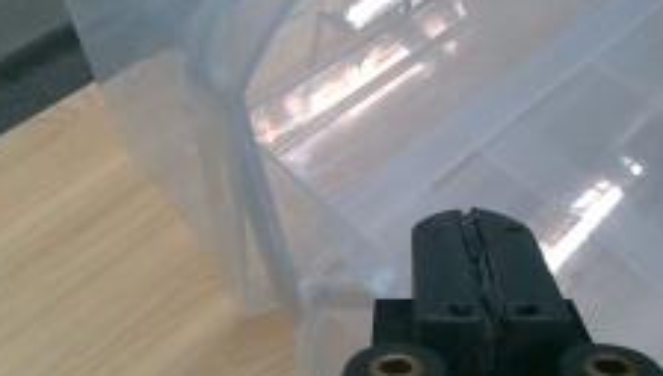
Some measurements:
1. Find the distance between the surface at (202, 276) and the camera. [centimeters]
38.4 centimeters
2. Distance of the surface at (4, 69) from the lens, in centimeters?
142.6 centimeters
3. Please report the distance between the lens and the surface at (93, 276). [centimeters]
38.9 centimeters
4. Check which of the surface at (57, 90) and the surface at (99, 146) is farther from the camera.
The surface at (57, 90)
